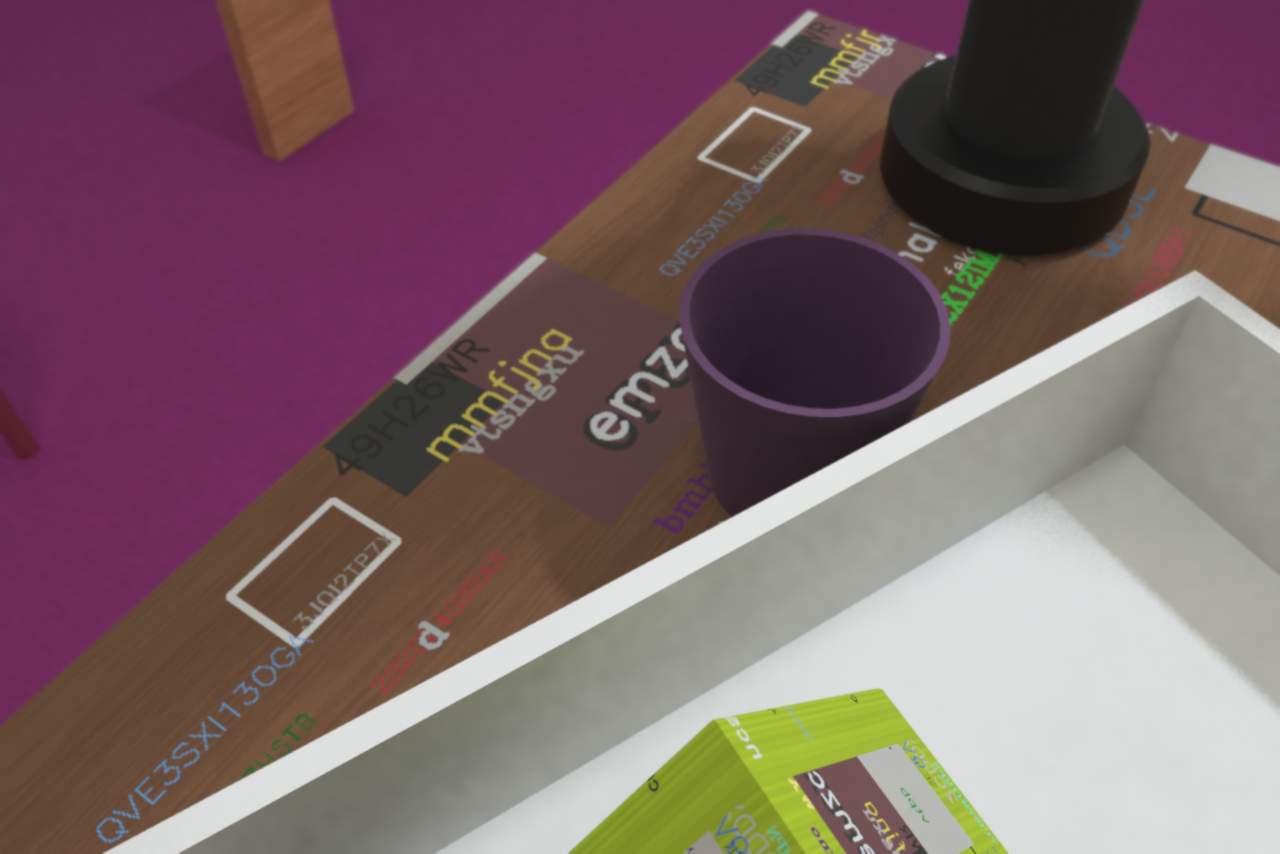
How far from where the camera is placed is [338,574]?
37.2 cm

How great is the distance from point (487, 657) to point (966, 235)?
296mm

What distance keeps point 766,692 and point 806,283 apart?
0.439ft

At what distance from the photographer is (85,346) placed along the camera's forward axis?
5.063 ft

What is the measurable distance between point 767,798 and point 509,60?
6.467 ft

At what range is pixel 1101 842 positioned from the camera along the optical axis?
0.311 m

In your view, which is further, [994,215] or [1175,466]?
[994,215]

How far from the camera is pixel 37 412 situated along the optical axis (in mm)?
1466

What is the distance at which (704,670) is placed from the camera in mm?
329

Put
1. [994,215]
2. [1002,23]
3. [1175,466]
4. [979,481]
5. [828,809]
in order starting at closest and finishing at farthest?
1. [828,809]
2. [979,481]
3. [1175,466]
4. [1002,23]
5. [994,215]

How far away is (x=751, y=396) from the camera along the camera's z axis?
319mm

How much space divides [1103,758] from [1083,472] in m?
0.107

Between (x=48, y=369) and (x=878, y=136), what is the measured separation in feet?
4.401

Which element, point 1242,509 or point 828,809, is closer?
point 828,809

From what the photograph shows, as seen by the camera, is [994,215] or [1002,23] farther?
[994,215]

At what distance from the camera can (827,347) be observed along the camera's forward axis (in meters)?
0.390

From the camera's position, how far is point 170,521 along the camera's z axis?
53.21 inches

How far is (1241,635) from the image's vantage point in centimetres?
35.2

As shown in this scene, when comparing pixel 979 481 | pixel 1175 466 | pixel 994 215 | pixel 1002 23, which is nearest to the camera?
pixel 979 481

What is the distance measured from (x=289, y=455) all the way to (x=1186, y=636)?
1228 millimetres

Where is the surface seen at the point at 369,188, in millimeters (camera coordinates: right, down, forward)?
(-423, -373, 1766)

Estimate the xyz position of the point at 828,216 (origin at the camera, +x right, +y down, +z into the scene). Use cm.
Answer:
(8.2, -9.1, 49.0)

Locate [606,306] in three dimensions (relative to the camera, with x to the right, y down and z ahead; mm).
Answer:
(-13, -49, 454)
